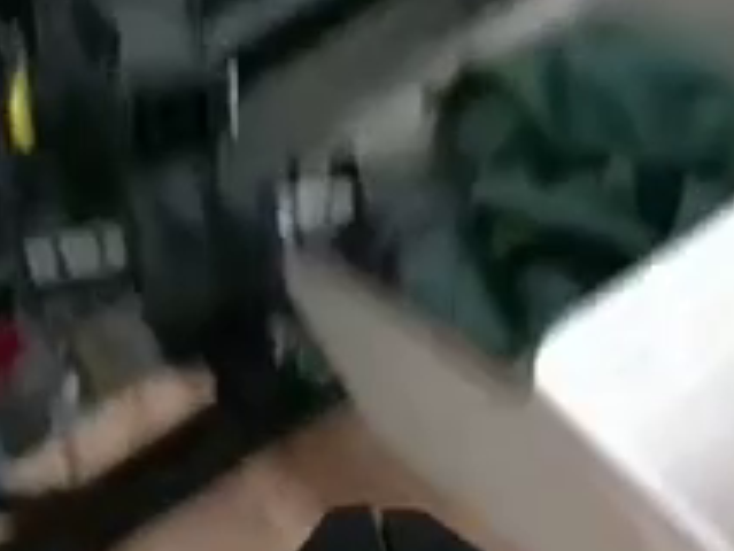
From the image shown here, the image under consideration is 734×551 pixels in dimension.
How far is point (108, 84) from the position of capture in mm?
557

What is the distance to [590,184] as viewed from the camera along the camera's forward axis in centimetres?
55.3

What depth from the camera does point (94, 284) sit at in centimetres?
52.5

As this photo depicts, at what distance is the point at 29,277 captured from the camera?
0.514 m

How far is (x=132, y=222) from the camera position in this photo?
1.706ft

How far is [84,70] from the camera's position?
561 millimetres

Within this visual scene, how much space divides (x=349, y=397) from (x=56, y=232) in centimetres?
34.8

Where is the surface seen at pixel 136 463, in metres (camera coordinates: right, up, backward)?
(-0.179, -0.145, -0.847)

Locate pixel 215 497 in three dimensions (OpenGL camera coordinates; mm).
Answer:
(-111, -161, -798)

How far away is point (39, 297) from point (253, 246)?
0.104m

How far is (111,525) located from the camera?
80.5cm

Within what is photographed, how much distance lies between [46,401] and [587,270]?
7.245 feet

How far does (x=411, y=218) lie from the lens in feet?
1.948

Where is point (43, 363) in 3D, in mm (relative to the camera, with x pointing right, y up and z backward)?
(-745, -202, -2518)

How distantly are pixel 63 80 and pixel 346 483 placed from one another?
0.333 meters

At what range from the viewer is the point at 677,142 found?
20.93 inches

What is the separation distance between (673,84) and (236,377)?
392mm
